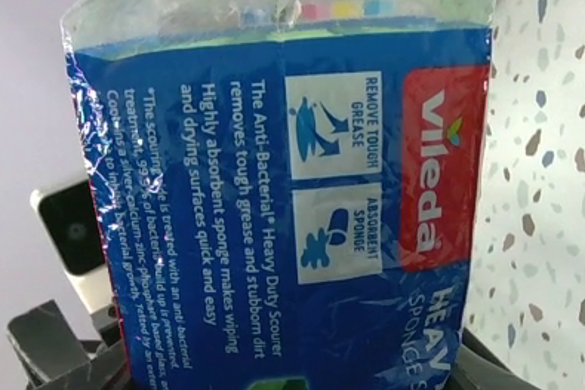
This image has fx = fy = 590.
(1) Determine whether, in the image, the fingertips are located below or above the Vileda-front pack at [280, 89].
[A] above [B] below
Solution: B
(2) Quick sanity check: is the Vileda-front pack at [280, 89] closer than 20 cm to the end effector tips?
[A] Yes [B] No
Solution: A
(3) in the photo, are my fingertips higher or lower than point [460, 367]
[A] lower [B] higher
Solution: B
